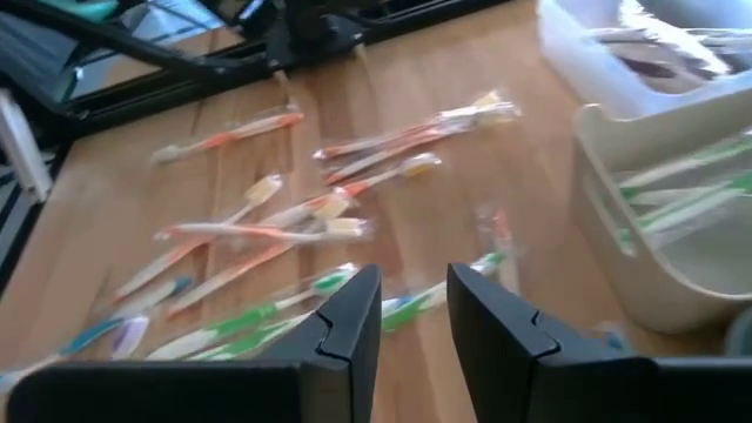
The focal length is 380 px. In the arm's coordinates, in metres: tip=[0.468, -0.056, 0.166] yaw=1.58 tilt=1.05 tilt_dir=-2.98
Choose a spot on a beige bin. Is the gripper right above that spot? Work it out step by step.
Beige bin: at (683, 283)
Where the gripper would land: (468, 404)
Gap right in the picture: about 0.108 m
Gap up in the picture: about 0.029 m
Picture right, in the arm's axes = (cos(yaw), sin(yaw)) = (cos(1.58), sin(1.58)) = (-0.009, 1.000)
Picture up, in the arm's axes = (-sin(yaw), cos(yaw)) = (-1.000, -0.009)
Move = gap right * picture right + gap up * picture up = 0.108 * (-0.009, 1.000) + 0.029 * (-1.000, -0.009) = (-0.030, 0.108) m
Goal = tip + move = (0.468, -0.056) + (-0.030, 0.108) = (0.438, 0.052) m
Length of the move = sqrt((-0.030)^2 + 0.108^2) = 0.112 m
Lined up (within 0.02 m)? 0.112 >= 0.02, so no
